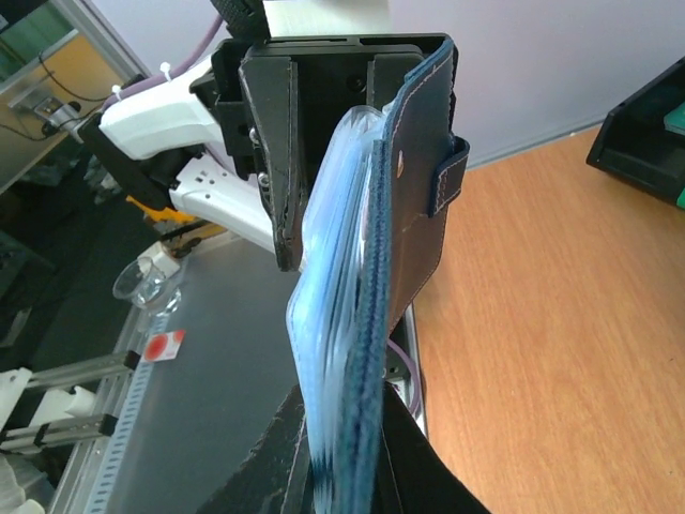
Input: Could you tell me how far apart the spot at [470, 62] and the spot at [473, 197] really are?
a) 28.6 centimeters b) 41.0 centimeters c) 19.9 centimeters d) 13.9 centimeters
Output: c)
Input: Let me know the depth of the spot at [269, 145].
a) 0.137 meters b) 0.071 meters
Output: a)
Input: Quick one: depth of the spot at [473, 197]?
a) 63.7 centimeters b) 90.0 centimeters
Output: a)
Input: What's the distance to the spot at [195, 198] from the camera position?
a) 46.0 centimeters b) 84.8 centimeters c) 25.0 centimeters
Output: a)
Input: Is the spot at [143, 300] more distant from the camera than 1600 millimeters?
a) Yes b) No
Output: b)
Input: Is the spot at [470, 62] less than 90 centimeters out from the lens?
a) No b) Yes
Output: b)
